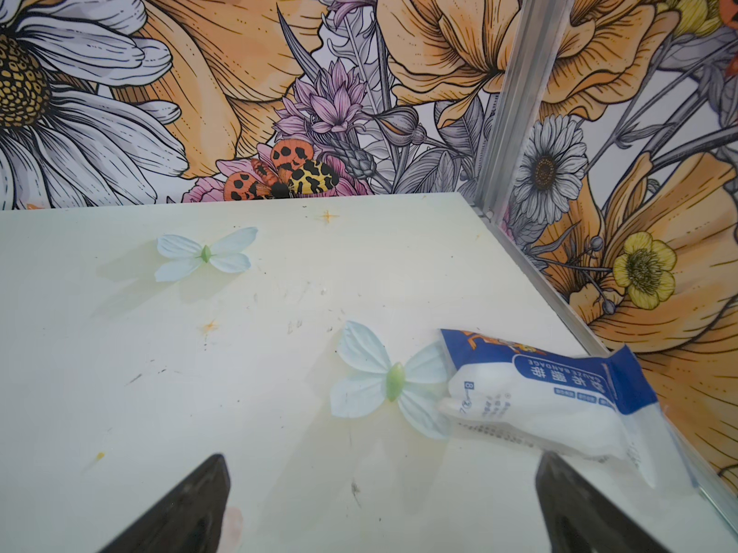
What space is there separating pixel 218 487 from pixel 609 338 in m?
0.370

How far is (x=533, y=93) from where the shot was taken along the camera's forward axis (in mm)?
392

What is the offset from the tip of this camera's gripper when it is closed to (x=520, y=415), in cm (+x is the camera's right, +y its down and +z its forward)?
(8.6, 2.3, 8.4)

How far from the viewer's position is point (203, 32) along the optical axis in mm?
330

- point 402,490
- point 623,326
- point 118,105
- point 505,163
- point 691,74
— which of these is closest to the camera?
point 402,490

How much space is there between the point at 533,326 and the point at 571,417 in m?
0.105

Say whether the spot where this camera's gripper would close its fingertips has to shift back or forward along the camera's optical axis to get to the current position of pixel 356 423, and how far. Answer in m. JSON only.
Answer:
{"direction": "forward", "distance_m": 0.109}

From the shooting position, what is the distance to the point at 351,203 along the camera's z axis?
1.377 ft

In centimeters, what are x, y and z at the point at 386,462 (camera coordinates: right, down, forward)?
(1.1, 10.6, 18.4)

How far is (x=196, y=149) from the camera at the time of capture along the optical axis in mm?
394

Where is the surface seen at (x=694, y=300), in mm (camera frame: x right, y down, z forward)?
(260, 18, 235)

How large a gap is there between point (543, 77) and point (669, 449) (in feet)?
1.261

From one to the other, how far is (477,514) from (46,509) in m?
0.232

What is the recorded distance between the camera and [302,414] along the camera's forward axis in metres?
0.207

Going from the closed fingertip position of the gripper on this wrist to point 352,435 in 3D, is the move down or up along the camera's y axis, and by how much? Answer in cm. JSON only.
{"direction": "down", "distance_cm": 4.2}

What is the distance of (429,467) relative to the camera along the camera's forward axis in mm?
182

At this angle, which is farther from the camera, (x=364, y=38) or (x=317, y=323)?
(x=364, y=38)

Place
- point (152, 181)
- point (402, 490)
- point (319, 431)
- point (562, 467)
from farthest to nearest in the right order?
1. point (152, 181)
2. point (319, 431)
3. point (402, 490)
4. point (562, 467)

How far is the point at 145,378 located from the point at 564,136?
461 millimetres

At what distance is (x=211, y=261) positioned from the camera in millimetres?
326

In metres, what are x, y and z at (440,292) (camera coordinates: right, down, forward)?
(0.070, 0.016, 0.298)

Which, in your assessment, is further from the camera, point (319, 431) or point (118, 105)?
point (118, 105)

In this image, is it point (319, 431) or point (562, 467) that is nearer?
point (562, 467)

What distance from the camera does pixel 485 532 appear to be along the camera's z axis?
15.9cm

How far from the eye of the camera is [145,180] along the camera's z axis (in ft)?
1.329

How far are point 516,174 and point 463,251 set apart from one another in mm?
180

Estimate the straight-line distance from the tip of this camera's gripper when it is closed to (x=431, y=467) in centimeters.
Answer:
11.0
